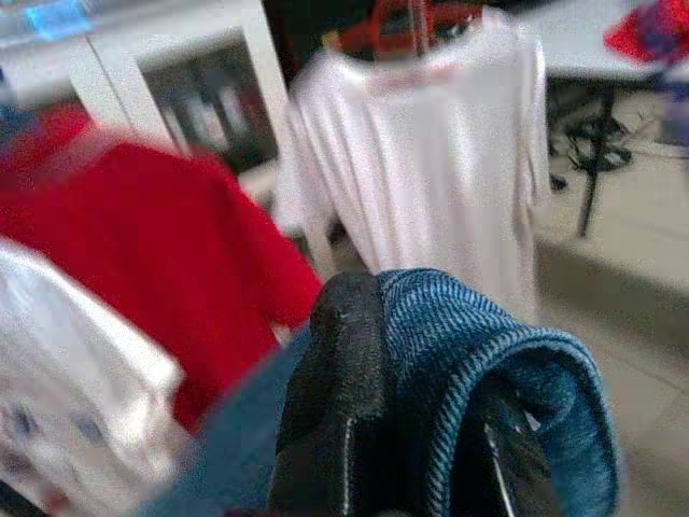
**Question:** how far the denim at (473, 355) from pixel (208, 99)
Give it in millimetres. Roughly is fine.
**Answer:** 1086 millimeters

**Question:** Looking at this photo, is the denim at (473, 355) farther from the camera than pixel (509, 145)?
**Answer:** no

**Question:** Find which of pixel (380, 99) and pixel (240, 257) lies farther from the camera.
**Answer:** pixel (380, 99)

**Question:** How much distance separates the camera from pixel (615, 46) (millimetres)? Roughly is fine.
**Answer:** 595 millimeters

**Question:** Depth estimate for pixel (208, 99), please. Give it in millimetres. Roughly is fine.
**Answer:** 1016 millimeters

**Question:** Distance between pixel (380, 99) and pixel (240, 257) please
Give it in millimetres. Roughly is fine.
**Answer:** 343 millimeters

**Question:** Based on this photo, what's the distance between pixel (95, 148) and pixel (509, 145) (millimetres)? Roughly is fine.
**Answer:** 524 millimeters

**Question:** Give me the range from the camera to pixel (40, 313). Give it in millimetres. Roughly is fine.
**Answer:** 357 millimeters

